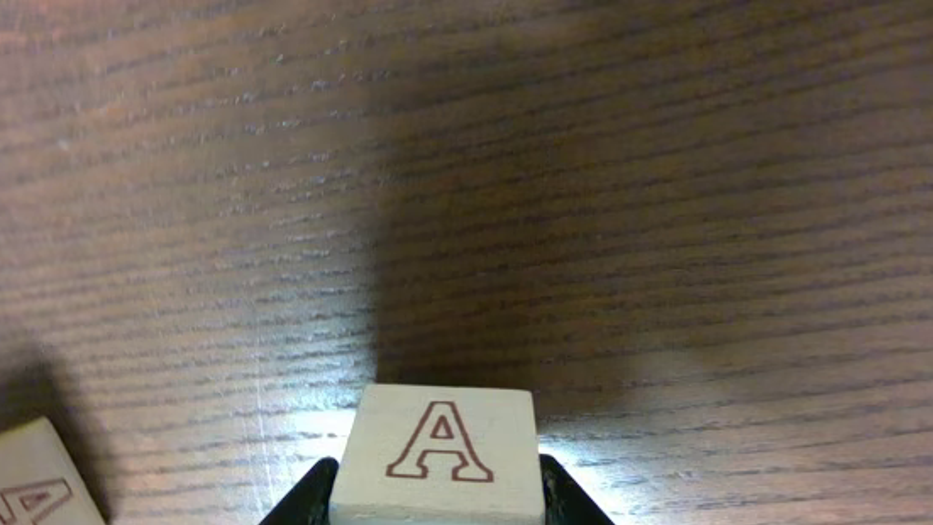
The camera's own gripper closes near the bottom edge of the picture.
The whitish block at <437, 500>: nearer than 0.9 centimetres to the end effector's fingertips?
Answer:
No.
